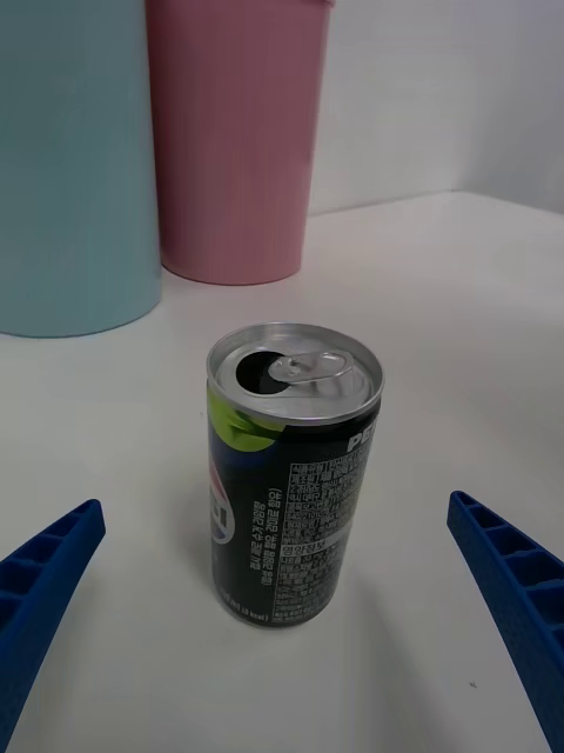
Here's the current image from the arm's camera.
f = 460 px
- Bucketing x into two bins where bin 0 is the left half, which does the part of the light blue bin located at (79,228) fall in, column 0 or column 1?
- Column 0
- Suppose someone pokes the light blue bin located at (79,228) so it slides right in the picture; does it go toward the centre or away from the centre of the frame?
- Toward the centre
